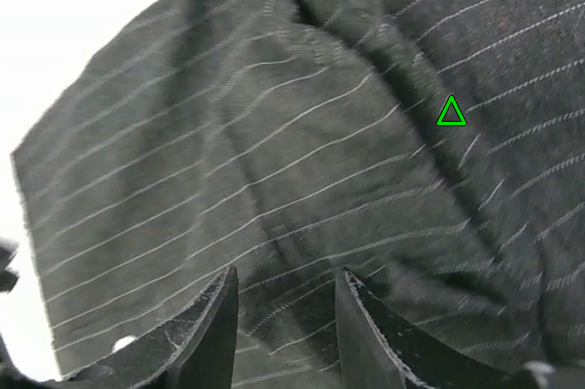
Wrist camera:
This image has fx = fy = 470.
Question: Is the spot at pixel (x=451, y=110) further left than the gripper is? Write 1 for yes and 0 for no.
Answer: 0

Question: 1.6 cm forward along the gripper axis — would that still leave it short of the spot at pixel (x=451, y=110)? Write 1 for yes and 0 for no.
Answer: 1

